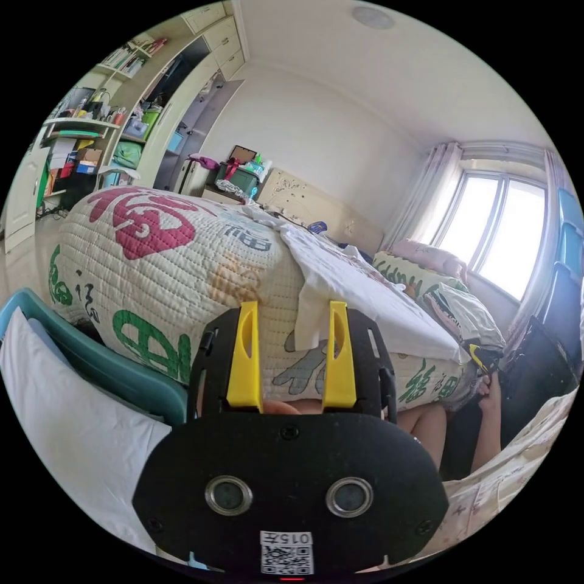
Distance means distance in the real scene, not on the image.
Distance (the point at (387, 195), the point at (301, 202)) ... 152 centimeters.
distance between the point at (389, 176) and the point at (351, 323) ... 324 centimeters.
depth at the point at (389, 176) ... 214 centimeters.
